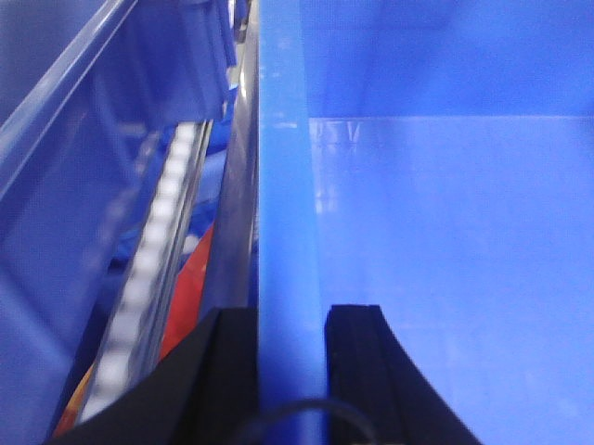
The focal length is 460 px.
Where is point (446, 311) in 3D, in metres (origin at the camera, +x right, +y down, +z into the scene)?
(0.087, 0.060, 0.250)

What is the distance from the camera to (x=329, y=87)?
0.32 metres

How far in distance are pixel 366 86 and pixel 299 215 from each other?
227 mm

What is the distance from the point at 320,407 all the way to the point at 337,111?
28.2 cm

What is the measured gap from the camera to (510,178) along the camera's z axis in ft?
1.03

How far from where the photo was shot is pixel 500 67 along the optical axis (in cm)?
31.0

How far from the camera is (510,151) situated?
12.70 inches

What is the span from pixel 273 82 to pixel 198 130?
0.42 metres

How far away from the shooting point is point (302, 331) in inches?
3.74

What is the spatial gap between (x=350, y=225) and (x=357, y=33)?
123mm

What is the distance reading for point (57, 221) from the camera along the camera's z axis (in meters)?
0.30

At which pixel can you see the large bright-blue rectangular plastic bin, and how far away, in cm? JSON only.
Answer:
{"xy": [445, 241], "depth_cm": 28.4}

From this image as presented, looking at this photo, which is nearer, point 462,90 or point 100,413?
point 100,413

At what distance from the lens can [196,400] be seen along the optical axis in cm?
7.6

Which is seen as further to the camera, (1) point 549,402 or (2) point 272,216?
(1) point 549,402

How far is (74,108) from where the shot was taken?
1.010 feet

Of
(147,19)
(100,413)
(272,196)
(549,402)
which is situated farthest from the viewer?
(147,19)

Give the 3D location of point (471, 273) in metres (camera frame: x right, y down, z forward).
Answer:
(0.108, 0.042, 0.270)
